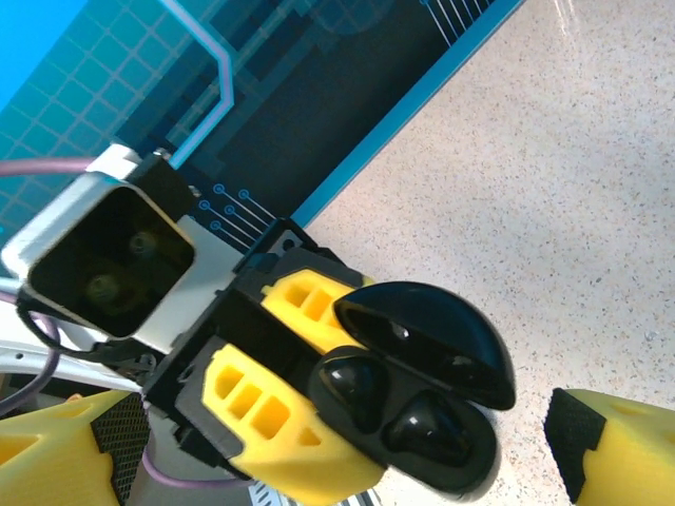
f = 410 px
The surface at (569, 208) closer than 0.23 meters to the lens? No
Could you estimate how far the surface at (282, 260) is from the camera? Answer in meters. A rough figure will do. 0.16
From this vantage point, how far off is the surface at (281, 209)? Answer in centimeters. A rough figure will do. 75
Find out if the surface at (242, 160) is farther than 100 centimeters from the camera No
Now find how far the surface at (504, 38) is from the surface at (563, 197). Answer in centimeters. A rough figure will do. 33
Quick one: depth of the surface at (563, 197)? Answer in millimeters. 440
